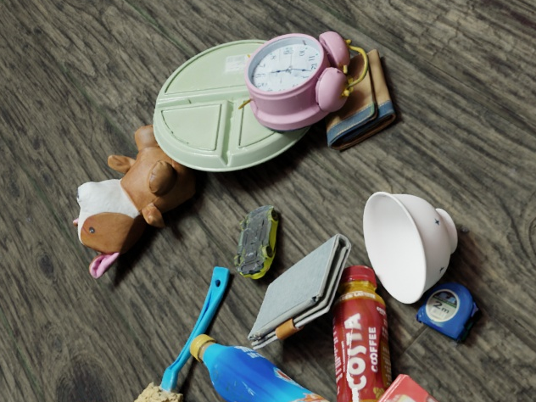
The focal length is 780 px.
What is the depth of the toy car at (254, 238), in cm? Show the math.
Edges: (266, 205), (252, 279)
Physical size ~ 9.3 cm
Apparent size = sqrt((266 - 252)**2 + (279 - 205)**2) = 75 px
Depth = focal length * physical size / apparent size = 780 * 9.3 / 75 = 96.7 cm
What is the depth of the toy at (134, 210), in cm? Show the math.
Edges: (89, 270), (193, 172)
Physical size ~ 19.6 cm
Apparent size = sqrt((193 - 89)**2 + (270 - 172)**2) = 143 px
Depth = focal length * physical size / apparent size = 780 * 19.6 / 143 = 106.9 cm
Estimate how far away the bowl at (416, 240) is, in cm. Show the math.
Edges: (410, 194), (410, 304)
Physical size ~ 11.3 cm
Apparent size = 304 - 194 = 110 px
Depth = focal length * physical size / apparent size = 780 * 11.3 / 110 = 80.1 cm
